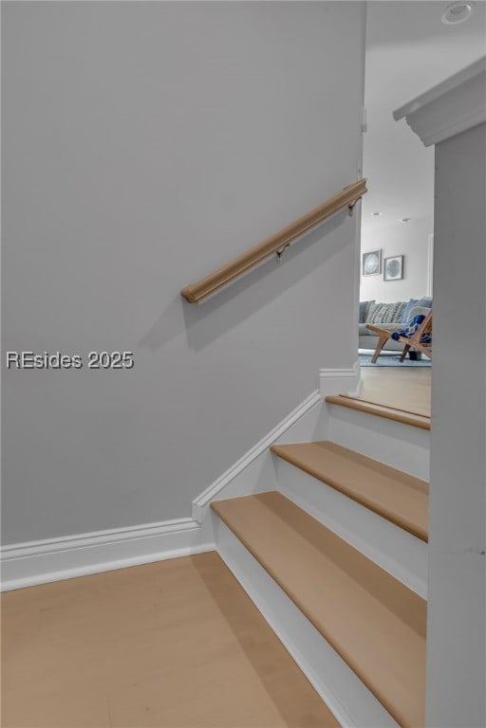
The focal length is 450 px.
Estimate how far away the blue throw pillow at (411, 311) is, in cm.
568.4
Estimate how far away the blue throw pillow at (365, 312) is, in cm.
742.2
